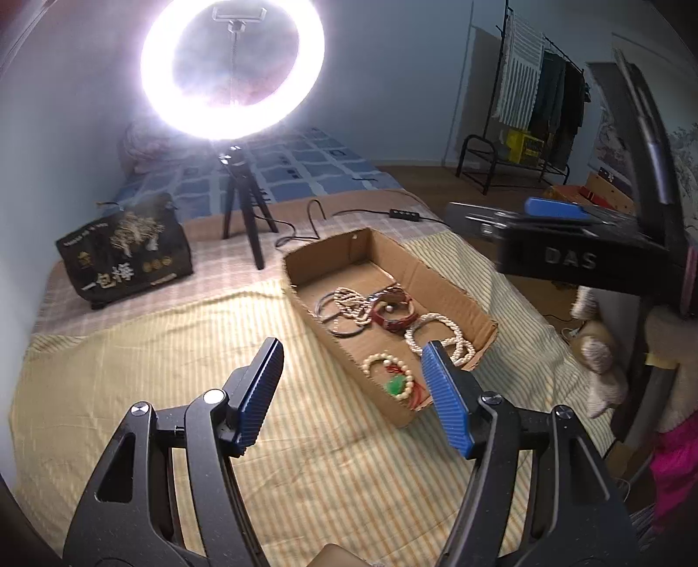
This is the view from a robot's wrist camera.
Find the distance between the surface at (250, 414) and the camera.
0.075 m
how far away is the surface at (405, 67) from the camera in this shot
1.427 m
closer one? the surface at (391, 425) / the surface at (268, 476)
the surface at (268, 476)
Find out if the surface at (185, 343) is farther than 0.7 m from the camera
no
